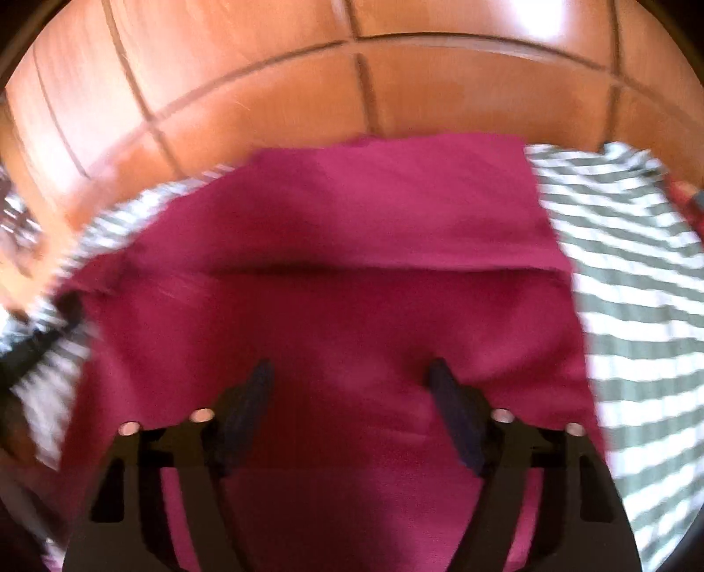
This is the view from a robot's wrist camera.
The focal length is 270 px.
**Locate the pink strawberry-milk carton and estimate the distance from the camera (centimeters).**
Not found

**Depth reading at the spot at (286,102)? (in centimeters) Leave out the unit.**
32.2

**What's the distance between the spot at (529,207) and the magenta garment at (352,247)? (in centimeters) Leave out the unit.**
13.2

